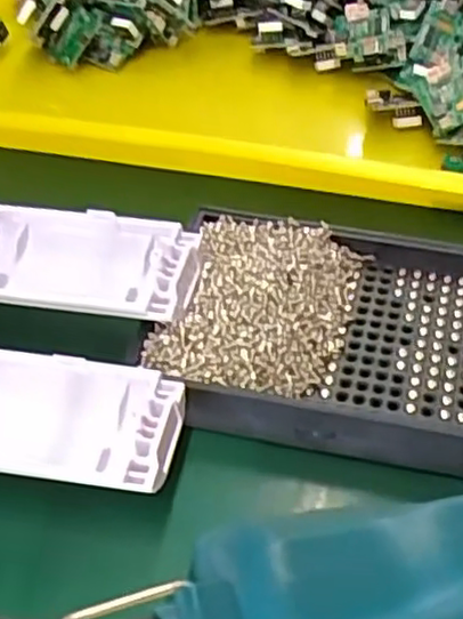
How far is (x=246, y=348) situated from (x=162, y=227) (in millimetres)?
56

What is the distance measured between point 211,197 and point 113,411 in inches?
5.77

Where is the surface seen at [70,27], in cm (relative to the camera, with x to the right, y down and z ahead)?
(-8.0, -14.2, 42.0)

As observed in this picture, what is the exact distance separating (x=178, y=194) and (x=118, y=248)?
93 mm

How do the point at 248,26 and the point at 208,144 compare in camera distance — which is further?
the point at 248,26

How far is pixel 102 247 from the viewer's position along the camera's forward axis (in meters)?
0.287

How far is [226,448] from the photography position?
0.858 feet

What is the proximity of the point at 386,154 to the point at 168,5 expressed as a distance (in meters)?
0.134

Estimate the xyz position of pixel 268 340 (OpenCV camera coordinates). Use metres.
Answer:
(0.013, 0.011, 0.266)

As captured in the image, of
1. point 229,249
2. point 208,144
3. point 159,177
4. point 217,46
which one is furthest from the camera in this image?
point 217,46

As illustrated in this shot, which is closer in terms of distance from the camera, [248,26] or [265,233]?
[265,233]

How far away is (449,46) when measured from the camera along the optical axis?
0.375 m

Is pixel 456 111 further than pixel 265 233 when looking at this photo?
Yes

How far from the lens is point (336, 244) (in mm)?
299

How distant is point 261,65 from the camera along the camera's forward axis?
42.0 centimetres

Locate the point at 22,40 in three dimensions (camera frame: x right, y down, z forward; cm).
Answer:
(-10.7, -13.8, 42.9)

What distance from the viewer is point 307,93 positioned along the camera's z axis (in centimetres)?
42.0

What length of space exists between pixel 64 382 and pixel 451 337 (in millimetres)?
136

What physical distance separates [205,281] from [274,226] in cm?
4.0

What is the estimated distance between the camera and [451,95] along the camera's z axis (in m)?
0.353

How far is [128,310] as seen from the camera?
10.27 inches

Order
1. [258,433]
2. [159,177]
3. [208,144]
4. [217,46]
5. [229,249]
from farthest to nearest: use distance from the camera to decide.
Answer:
[217,46]
[159,177]
[208,144]
[229,249]
[258,433]

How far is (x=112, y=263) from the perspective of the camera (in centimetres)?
28.4
